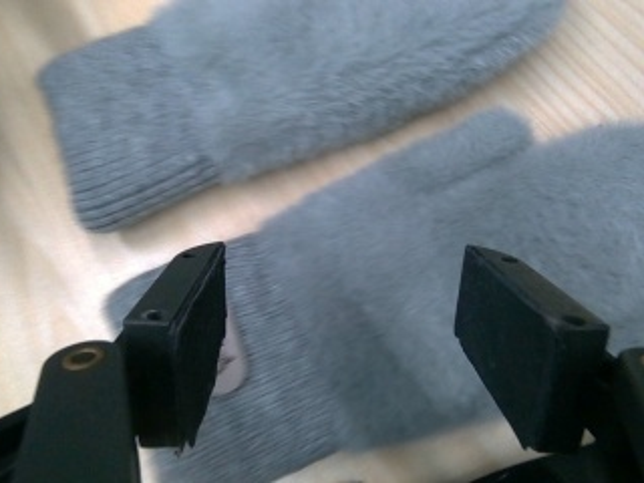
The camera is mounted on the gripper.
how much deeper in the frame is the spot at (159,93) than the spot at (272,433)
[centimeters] 4.0 cm
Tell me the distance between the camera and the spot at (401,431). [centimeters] 14.2 cm
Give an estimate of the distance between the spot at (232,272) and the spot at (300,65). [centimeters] 9.2 cm
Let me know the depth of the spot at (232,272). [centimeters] 15.0 cm
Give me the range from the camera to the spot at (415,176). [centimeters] 16.7 cm
